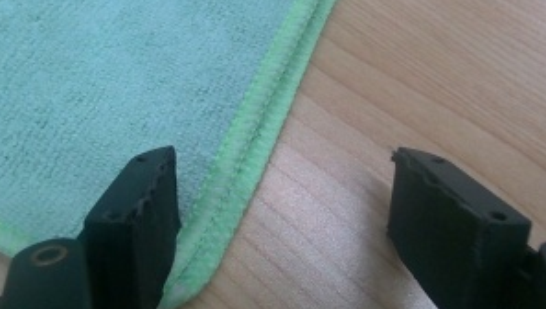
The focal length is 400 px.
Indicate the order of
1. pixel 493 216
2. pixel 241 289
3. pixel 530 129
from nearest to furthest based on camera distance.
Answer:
pixel 493 216 < pixel 241 289 < pixel 530 129

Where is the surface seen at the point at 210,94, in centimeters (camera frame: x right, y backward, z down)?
(-2.0, -12.4, -1.9)

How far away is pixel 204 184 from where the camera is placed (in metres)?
0.11

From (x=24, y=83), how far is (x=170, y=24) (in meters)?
0.05

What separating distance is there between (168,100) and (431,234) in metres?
0.08

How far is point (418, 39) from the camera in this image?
134 mm

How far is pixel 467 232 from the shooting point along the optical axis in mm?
69

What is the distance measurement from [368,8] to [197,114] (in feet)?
0.23

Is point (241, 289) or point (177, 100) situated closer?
point (241, 289)

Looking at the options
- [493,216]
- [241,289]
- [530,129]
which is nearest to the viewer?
[493,216]

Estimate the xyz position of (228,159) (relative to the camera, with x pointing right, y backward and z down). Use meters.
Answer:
(-0.013, -0.116, 0.001)

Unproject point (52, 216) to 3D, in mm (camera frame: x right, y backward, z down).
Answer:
(-58, -101, 16)

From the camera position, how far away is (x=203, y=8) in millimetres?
138

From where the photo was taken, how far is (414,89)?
127 millimetres

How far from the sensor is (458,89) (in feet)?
0.42

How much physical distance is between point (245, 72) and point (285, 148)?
29 millimetres

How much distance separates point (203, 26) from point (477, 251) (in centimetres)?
10.6

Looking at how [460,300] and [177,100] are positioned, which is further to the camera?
[177,100]

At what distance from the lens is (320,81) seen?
12.7 cm

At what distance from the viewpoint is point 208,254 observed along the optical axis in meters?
0.10

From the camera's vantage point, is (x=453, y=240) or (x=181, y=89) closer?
(x=453, y=240)

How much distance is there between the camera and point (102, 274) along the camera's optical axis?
65 mm
